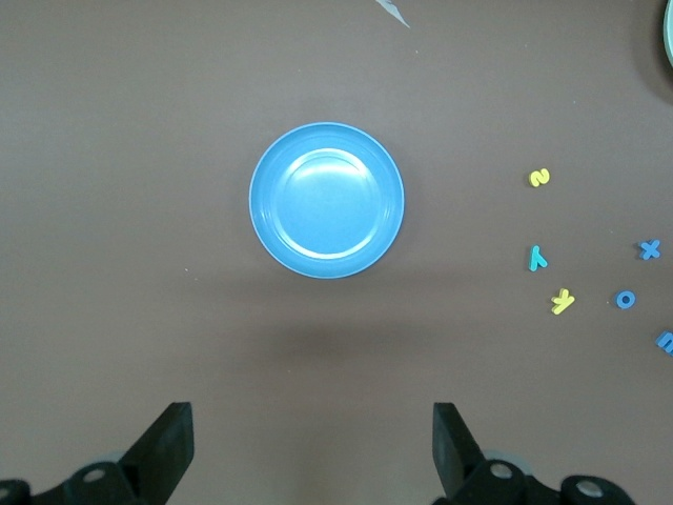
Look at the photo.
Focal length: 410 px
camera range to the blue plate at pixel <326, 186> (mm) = 532
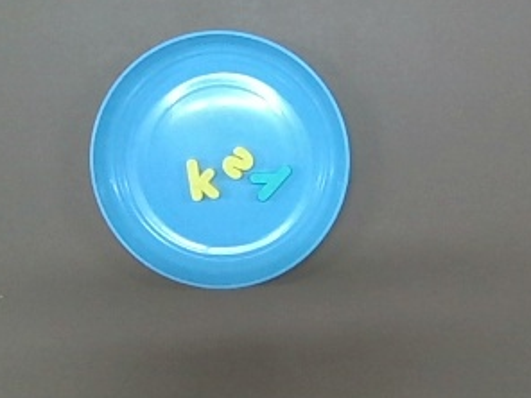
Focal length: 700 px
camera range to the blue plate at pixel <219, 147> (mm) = 547
